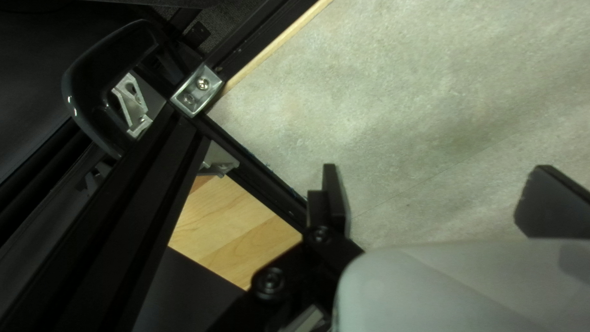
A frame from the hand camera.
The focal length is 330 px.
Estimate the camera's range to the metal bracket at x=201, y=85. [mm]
About 229 millimeters from the camera.
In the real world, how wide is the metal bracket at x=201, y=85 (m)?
Approximately 0.020 meters.
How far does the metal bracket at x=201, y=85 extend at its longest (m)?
I'd put the metal bracket at x=201, y=85 at 0.034 meters.
